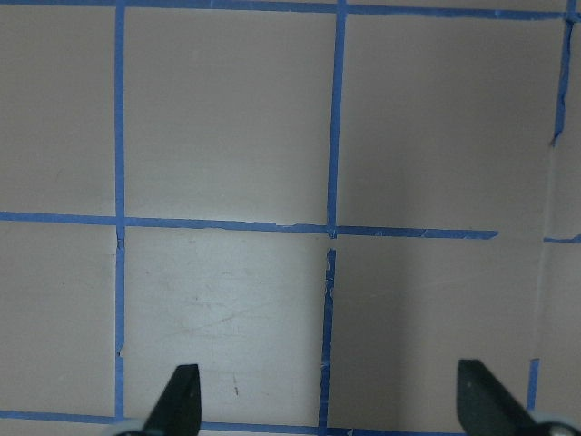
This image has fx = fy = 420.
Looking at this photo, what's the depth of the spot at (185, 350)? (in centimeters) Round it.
49 centimeters
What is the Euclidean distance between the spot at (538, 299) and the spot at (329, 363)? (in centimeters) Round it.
25 centimeters
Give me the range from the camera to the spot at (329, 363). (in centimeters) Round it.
49 centimeters
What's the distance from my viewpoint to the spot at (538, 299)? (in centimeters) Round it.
48 centimeters
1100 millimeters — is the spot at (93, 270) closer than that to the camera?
Yes
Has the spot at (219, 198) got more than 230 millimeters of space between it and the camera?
Yes
